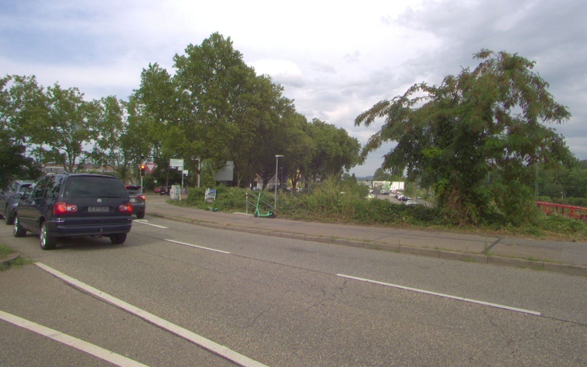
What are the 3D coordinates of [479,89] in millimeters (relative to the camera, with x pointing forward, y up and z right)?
(8448, 2185, 4494)

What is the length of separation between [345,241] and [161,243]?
501cm

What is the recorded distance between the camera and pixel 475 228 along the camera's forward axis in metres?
11.7

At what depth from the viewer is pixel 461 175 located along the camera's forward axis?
11.6 meters

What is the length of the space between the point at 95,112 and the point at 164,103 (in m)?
27.3

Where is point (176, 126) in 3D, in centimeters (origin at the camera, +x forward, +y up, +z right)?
(4335, 675, -1446)

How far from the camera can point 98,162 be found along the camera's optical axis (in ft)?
209

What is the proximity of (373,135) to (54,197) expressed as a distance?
9.79 m

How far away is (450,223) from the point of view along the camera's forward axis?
11862 millimetres

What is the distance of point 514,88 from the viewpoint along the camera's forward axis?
10.4 m

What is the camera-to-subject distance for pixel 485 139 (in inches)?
414

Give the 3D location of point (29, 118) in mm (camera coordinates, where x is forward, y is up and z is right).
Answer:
(43220, 7689, -32607)

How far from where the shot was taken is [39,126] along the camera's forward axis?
43174 mm

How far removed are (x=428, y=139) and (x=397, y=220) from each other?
3126mm

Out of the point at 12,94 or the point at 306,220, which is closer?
the point at 306,220

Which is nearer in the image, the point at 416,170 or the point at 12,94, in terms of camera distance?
the point at 416,170

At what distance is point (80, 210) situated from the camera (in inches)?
306

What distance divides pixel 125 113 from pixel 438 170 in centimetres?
6091

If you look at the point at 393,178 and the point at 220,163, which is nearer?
the point at 393,178

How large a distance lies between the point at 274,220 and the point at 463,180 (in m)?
7.76

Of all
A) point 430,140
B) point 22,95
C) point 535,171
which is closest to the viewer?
point 535,171

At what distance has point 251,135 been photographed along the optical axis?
46859 millimetres

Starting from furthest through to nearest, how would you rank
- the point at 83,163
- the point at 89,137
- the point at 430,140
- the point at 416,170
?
the point at 83,163 > the point at 89,137 > the point at 416,170 > the point at 430,140
